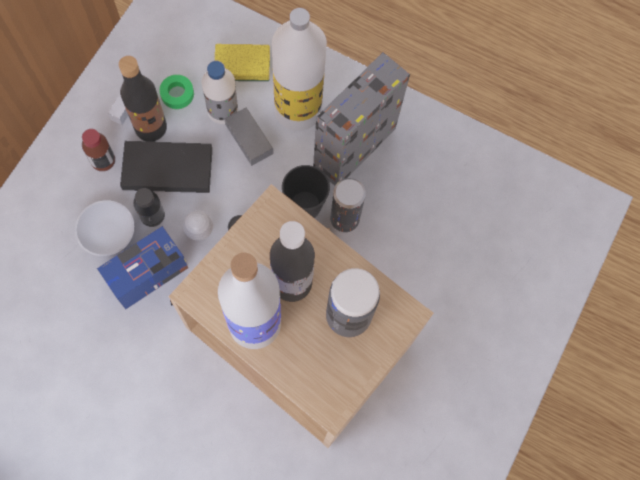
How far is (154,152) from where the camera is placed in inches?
60.50

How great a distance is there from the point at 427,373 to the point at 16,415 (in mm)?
684

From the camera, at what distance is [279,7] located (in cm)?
256.0

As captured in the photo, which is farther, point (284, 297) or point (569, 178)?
point (569, 178)

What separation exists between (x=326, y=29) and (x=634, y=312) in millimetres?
1182

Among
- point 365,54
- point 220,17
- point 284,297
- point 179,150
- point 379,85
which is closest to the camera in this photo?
point 284,297

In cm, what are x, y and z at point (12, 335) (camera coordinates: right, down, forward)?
(-51.9, 16.1, 145.3)

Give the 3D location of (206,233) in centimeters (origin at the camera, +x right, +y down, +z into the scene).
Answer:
(-19.5, -1.1, 148.1)

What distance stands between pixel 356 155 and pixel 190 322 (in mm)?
402

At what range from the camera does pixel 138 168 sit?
1.526 meters

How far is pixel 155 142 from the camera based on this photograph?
60.73 inches

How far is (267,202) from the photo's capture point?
1302mm

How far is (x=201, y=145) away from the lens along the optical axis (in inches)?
60.78

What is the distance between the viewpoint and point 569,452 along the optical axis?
86.22 inches

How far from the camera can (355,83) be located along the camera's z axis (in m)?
1.385

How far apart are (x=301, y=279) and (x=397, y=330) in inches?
7.37

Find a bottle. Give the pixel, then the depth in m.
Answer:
(250,302), 1.029 m

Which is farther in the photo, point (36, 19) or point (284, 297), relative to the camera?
point (36, 19)
